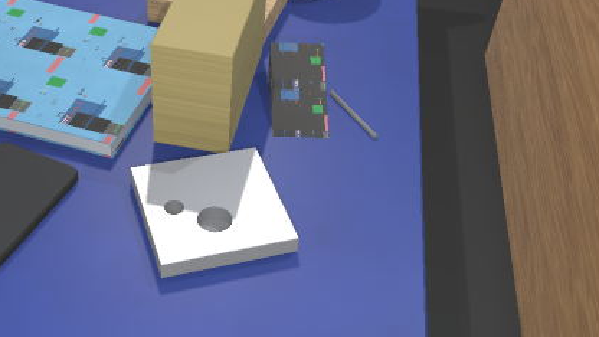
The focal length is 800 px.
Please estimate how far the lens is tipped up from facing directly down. ~49°
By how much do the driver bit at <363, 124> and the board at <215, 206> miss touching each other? ~10.4 centimeters
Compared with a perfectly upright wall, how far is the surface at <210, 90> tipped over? ~0°
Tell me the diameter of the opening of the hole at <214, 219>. ~2.6 centimeters
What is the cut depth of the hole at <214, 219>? ~1.3 centimeters
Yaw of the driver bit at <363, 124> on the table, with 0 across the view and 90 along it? ~58°
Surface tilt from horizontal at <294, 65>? ~17°
